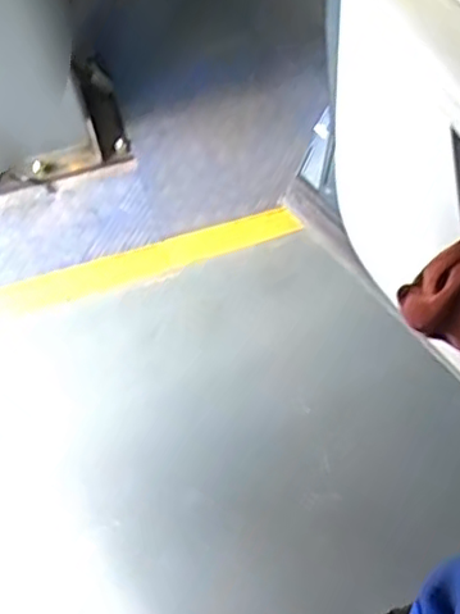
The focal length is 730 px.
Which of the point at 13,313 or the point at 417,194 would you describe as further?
the point at 13,313

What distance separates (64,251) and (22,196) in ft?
0.667

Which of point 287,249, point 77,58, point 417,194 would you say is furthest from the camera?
point 77,58

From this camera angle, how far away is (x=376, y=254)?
1035 millimetres

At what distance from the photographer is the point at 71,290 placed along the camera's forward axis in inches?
68.41

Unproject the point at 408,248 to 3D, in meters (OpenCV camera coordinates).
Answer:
(0.240, -0.079, 0.977)

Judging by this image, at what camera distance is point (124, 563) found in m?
1.469

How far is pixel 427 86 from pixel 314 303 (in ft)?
3.153

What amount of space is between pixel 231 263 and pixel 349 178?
0.690 meters

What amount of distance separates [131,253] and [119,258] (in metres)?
0.029

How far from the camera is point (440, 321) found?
0.866m

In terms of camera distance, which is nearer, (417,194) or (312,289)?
(417,194)

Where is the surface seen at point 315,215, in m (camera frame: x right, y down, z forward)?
(0.159, -0.168, 1.355)

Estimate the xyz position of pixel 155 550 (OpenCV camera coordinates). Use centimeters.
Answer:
(-15.2, 49.8, 148.5)

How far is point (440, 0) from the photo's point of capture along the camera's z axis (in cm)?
78.9

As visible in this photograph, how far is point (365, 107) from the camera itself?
2.773 feet

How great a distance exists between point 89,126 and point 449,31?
1.245 meters

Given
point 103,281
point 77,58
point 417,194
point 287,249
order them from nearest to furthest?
point 417,194, point 287,249, point 103,281, point 77,58

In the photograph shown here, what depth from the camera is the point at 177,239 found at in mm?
1661

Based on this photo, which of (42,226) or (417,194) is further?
(42,226)

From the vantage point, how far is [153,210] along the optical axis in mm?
1763

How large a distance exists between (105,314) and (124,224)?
21.9 centimetres

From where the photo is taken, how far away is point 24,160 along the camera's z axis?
75.36 inches
